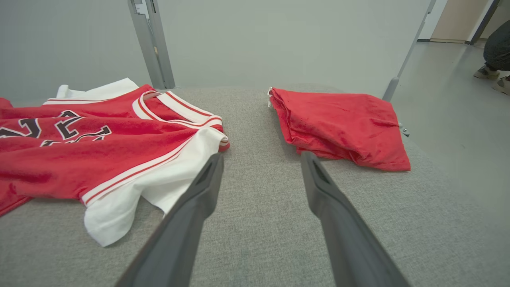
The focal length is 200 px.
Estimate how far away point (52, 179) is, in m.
0.179
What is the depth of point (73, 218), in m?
0.170
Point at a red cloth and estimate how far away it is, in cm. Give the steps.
Pixel: (340, 126)
Endpoints: (277, 113), (400, 137)
Apparent size = √((400 − 277)² + (137 − 113)²) = 125 px
Real size ≈ 15.7 cm
Depth = focal length × real size / apparent size = 200 × 15.7 / 125 = 25.1 cm
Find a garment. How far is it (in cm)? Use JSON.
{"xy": [100, 150], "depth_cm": 20.6}
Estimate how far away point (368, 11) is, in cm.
67.6
